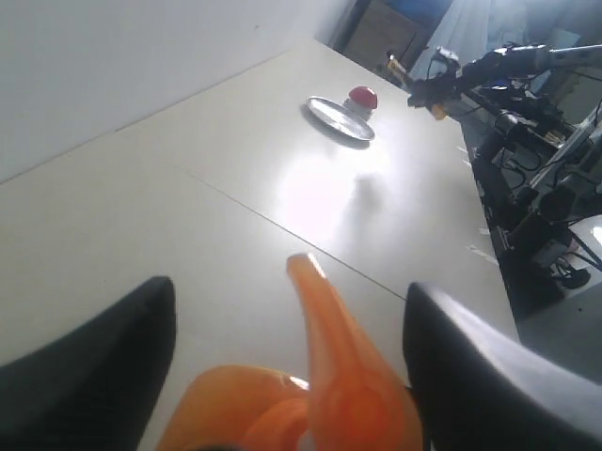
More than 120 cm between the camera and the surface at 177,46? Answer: nope
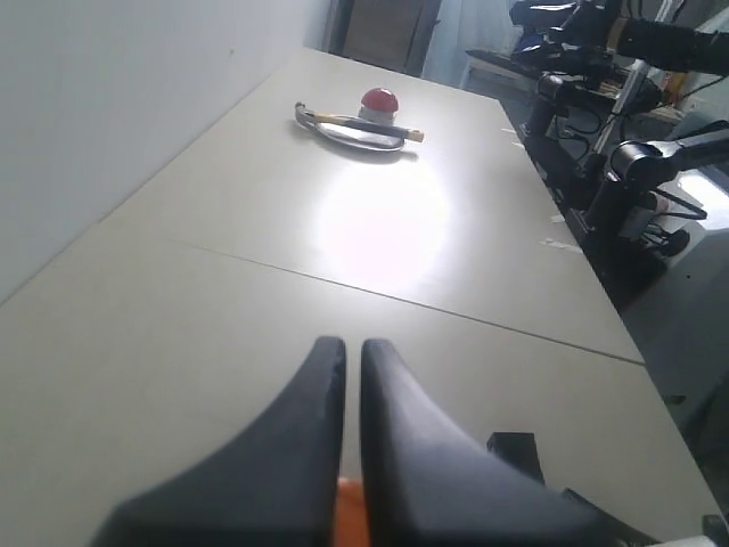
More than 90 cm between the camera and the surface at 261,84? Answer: yep
